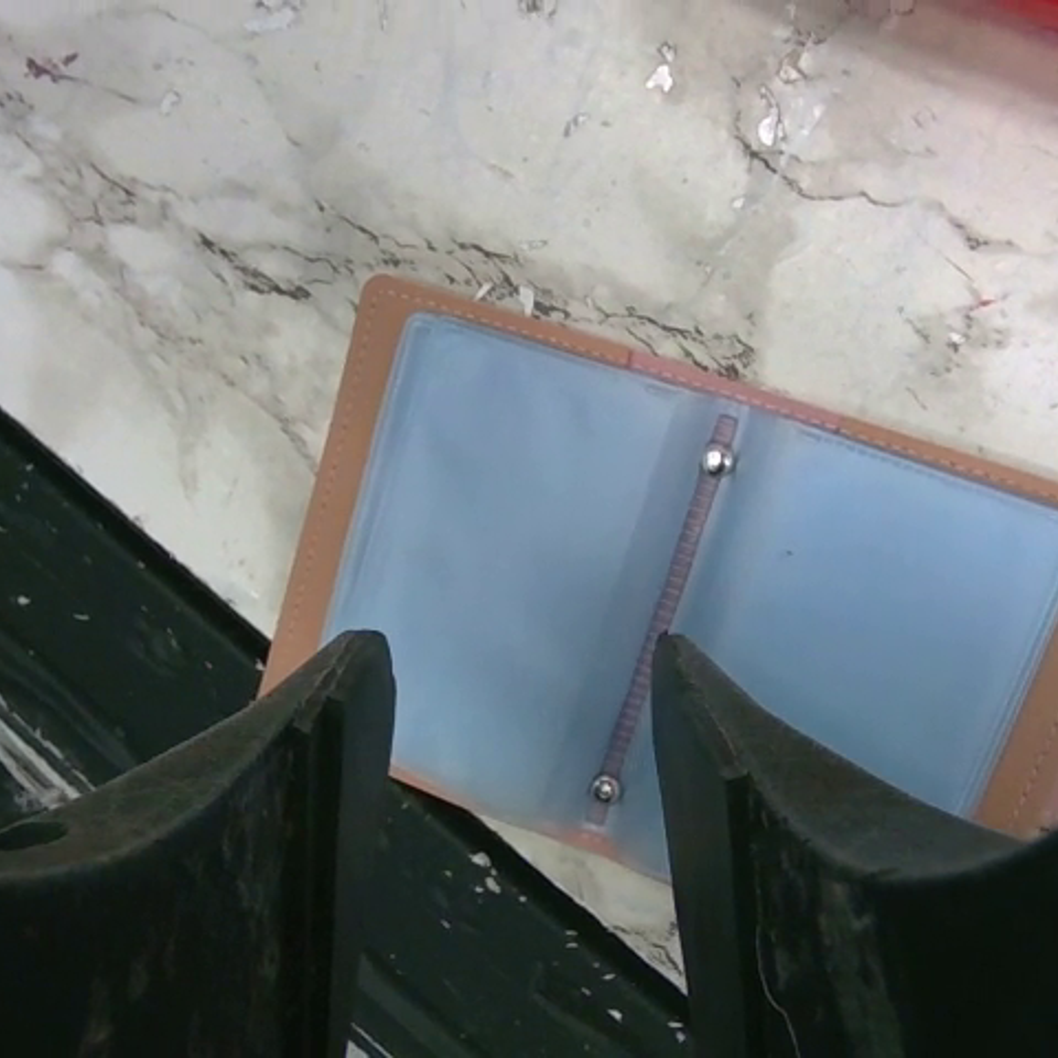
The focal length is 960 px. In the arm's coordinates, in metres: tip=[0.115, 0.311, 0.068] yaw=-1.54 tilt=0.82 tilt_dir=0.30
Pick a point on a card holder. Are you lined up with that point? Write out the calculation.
Card holder: at (583, 497)
Where the gripper would land if lowered vertically: (599, 602)
Gap right in the image ≈ -0.002 m
Gap up in the image ≈ 0.021 m
Image right, in the arm's axes = (cos(yaw), sin(yaw)) = (cos(-1.54), sin(-1.54)) = (0.031, -1.000)
Image up, in the arm's axes = (-sin(yaw), cos(yaw)) = (1.000, 0.031)
Move = gap right × image right + gap up × image up = -0.002 × (0.031, -1.000) + 0.021 × (1.000, 0.031) = (0.021, 0.003) m
New position = tip + move = (0.115, 0.311) + (0.021, 0.003) = (0.136, 0.314) m
Distance to move = √(0.021² + 0.003²) = 0.021 m
Lined up (within 0.02 m)? 0.021 ≥ 0.02, so no
